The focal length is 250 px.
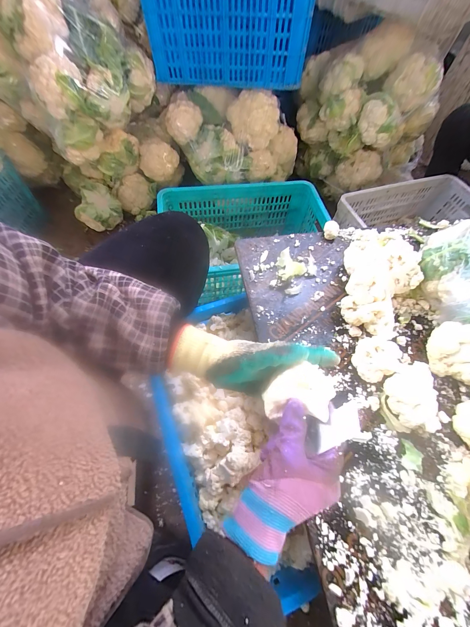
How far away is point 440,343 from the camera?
43.0 cm

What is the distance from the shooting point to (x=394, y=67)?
0.766 metres

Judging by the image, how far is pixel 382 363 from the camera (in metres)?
0.411

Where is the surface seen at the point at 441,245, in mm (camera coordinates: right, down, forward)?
(382, -125, 456)

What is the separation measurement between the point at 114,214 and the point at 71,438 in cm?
112.3

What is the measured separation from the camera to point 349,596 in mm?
304

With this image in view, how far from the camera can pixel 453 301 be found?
17.07 inches

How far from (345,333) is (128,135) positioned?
1.235 metres

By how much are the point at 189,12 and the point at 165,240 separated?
1298 mm

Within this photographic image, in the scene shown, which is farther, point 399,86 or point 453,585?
point 399,86

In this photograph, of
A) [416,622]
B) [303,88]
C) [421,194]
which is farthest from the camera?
[303,88]

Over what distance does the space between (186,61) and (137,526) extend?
5.161 ft

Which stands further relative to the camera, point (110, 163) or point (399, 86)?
point (110, 163)

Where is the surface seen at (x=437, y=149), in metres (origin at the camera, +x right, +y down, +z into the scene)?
(0.767, -0.619, 0.932)

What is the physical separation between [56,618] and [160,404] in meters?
0.383

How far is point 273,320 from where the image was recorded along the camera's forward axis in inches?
19.01

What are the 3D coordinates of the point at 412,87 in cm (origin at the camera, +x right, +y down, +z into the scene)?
(54.5, -69.3, 75.5)

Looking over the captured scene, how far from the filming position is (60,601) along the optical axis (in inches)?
5.72

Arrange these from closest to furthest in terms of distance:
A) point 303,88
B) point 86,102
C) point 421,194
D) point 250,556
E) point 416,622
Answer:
point 250,556, point 416,622, point 86,102, point 421,194, point 303,88

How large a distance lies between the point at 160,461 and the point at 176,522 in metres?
0.144

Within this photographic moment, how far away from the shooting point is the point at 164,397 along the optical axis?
528 millimetres

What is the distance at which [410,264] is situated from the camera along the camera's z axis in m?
0.477
